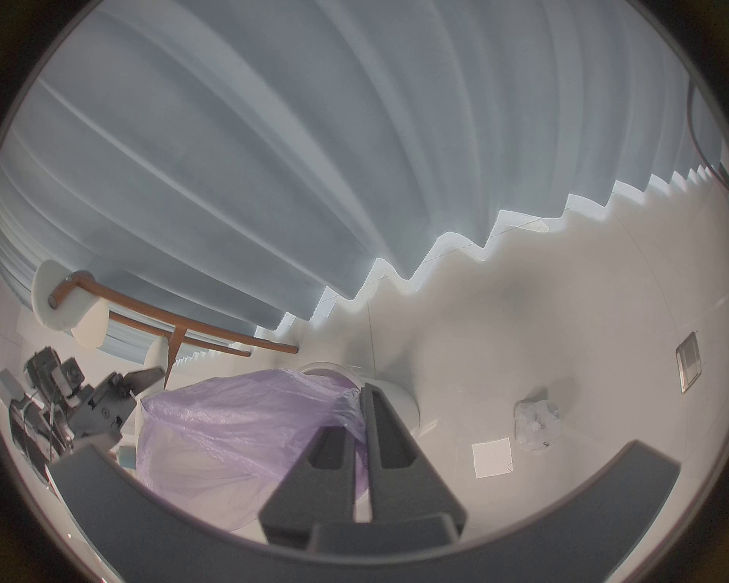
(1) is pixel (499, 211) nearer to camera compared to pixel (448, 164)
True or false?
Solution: false
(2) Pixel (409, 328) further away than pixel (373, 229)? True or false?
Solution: true
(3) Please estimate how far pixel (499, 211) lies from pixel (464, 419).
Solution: 516 mm
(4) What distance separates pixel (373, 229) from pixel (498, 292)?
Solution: 330 mm
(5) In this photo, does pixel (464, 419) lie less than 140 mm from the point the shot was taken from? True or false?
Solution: false
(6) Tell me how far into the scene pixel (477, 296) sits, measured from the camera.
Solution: 440 mm
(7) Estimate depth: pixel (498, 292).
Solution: 415 mm
